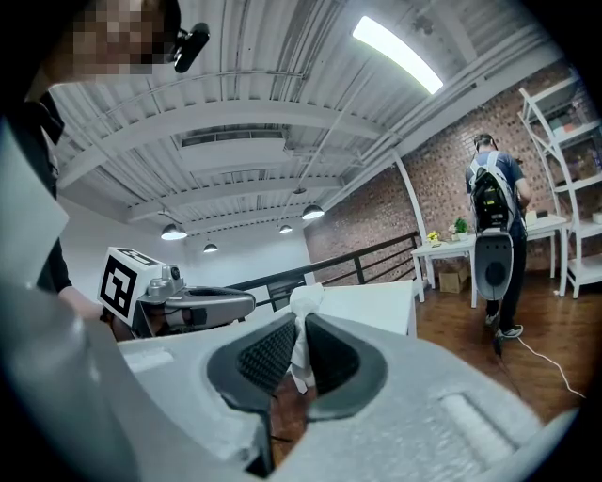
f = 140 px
Pick the nearer of the spot at (289, 254) and the spot at (403, 162). Tell me briefly. Answer: Closer: the spot at (403, 162)
Can you tell me whether the spot at (362, 160) or the spot at (348, 170) is closer to the camera? Tell me briefly. Answer: Closer: the spot at (362, 160)
Tell me: the spot at (383, 150) or the spot at (183, 211), which is nearer the camera? Answer in a sentence. Answer: The spot at (383, 150) is nearer the lens.
